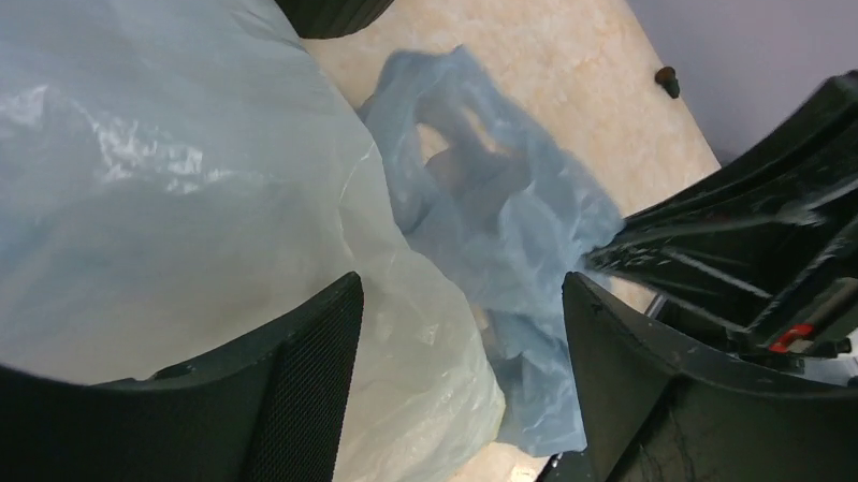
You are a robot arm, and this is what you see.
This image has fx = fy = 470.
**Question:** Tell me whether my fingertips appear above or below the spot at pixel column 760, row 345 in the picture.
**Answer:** In the picture, the fingertips are above the spot at pixel column 760, row 345.

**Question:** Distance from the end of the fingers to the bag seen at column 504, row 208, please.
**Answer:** It's 55 millimeters.

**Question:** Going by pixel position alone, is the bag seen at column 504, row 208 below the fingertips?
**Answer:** No.

